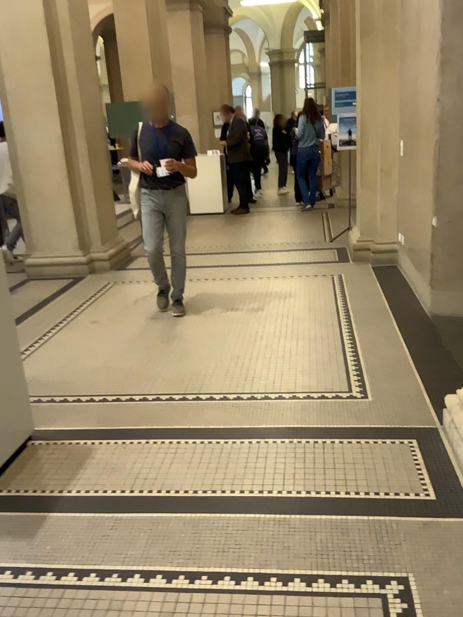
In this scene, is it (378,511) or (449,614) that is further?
(378,511)

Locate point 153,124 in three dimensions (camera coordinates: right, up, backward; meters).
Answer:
(-0.61, 1.43, -4.77)

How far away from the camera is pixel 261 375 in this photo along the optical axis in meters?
3.73

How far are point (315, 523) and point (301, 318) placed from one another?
249cm

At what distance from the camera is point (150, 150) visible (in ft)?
15.6

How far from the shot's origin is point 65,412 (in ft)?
11.2

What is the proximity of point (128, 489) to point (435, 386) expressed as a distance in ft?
6.05

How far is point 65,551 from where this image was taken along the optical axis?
2270 millimetres

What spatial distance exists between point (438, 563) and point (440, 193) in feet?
9.79

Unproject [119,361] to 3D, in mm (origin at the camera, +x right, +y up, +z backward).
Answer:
(-758, -357, -4114)

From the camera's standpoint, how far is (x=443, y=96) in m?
4.21

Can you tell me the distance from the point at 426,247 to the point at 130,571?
3458 mm

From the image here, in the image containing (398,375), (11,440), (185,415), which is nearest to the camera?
(11,440)

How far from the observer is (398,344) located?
13.4ft

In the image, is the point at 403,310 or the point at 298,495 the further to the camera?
the point at 403,310

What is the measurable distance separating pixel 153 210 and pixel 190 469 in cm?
264

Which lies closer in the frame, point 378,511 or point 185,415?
point 378,511

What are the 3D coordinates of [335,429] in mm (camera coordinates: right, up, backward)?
(524, -609, -3038)

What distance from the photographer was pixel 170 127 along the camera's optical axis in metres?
4.80

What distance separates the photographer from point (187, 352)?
4172mm

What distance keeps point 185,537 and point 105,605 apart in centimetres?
40

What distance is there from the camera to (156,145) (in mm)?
4755

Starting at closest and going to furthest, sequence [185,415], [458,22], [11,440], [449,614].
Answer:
[449,614] → [11,440] → [185,415] → [458,22]
